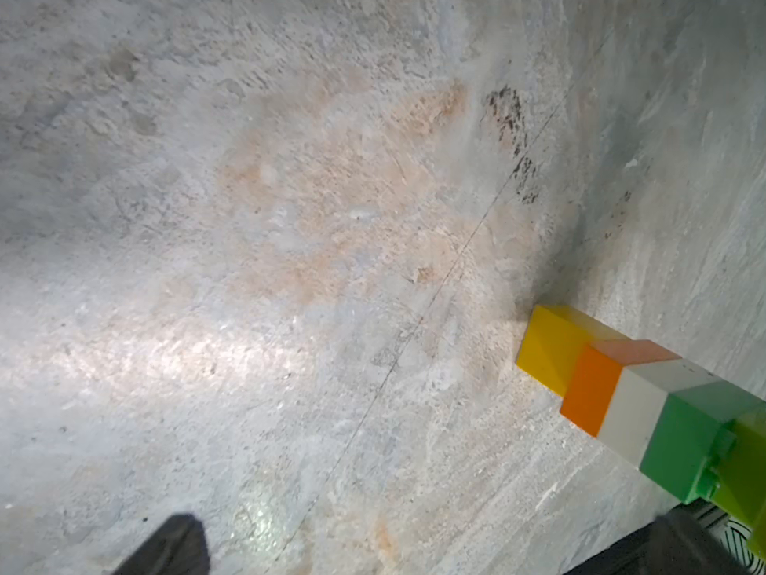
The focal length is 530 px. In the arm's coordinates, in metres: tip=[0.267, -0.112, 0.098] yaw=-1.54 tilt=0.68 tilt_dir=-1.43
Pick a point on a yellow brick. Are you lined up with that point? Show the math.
Yellow brick: at (559, 332)
Spot straight below the gripper: (238, 314)
Offset right in the picture ≈ 0.143 m
Offset up in the picture ≈ -0.056 m
Picture right, in the arm's axes = (cos(yaw), sin(yaw)) = (cos(-1.54), sin(-1.54)) = (0.031, -1.000)
Picture up, in the arm's axes = (-sin(yaw), cos(yaw)) = (1.000, 0.031)
Move = offset right × picture right + offset up × picture up = 0.143 × (0.031, -1.000) + (-0.056) × (1.000, 0.031) = (-0.052, -0.145) m
New position = tip + move = (0.267, -0.112) + (-0.052, -0.145) = (0.215, -0.257) m
Distance to move = √((-0.052)² + (-0.145)²) = 0.154 m
Lined up (within 0.02 m)? 0.154 ≥ 0.02, so no
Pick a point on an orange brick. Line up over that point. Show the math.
Orange brick: at (607, 358)
Spot straight below the gripper: (238, 314)
Offset right in the picture ≈ 0.135 m
Offset up in the picture ≈ -0.050 m
Picture right, in the arm's axes = (cos(yaw), sin(yaw)) = (cos(-1.54), sin(-1.54)) = (0.031, -1.000)
Picture up, in the arm's axes = (-sin(yaw), cos(yaw)) = (1.000, 0.031)
Move = offset right × picture right + offset up × picture up = 0.135 × (0.031, -1.000) + (-0.050) × (1.000, 0.031) = (-0.046, -0.137) m
New position = tip + move = (0.267, -0.112) + (-0.046, -0.137) = (0.221, -0.249) m
Distance to move = √((-0.046)² + (-0.137)²) = 0.145 m
Lined up already (within 0.02 m)? 0.145 ≥ 0.02, so no
